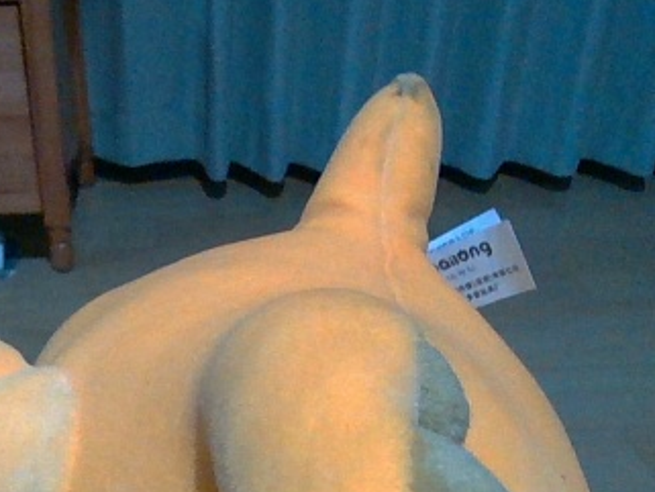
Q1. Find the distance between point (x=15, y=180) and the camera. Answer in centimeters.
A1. 120.0

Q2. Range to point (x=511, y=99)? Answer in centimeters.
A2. 149.5

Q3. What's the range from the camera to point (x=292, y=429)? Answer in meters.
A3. 0.074

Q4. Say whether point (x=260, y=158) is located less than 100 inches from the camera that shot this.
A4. Yes.

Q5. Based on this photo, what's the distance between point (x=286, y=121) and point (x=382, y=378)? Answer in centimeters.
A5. 140.2

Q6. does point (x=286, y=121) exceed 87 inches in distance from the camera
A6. No.

